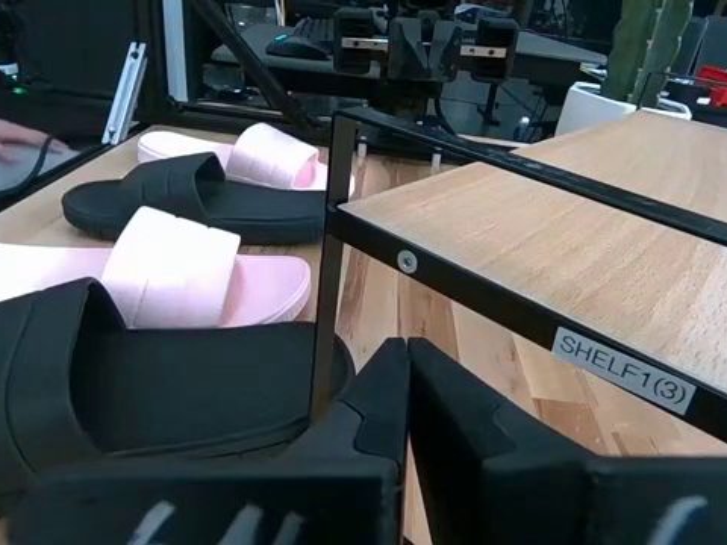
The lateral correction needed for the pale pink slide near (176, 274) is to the left.
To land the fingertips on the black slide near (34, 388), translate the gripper 5.9 inches left, 2.4 inches down and 3.1 inches forward.
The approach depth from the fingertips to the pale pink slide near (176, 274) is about 6.9 inches.
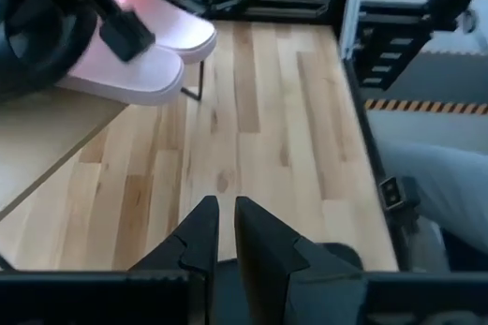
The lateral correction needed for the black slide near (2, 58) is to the left.
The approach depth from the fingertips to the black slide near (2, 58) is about 6.5 inches.
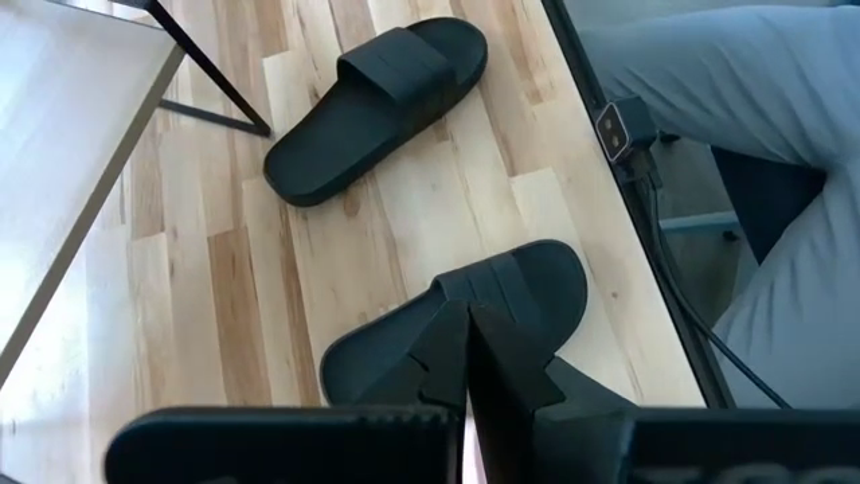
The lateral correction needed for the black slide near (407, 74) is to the left.
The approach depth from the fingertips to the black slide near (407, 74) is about 13.1 inches.
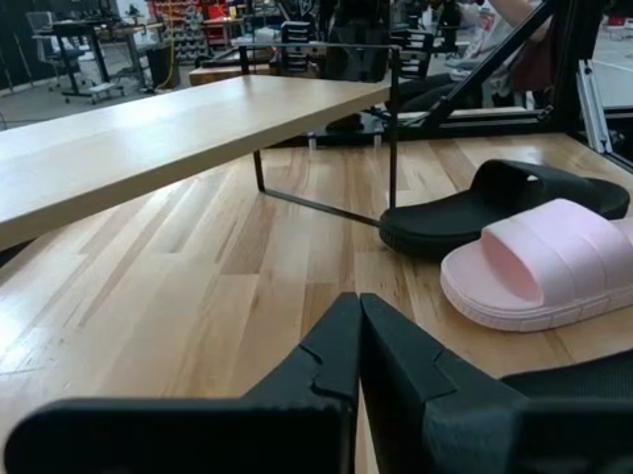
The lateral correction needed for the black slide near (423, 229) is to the right.
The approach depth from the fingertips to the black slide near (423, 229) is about 10.7 inches.
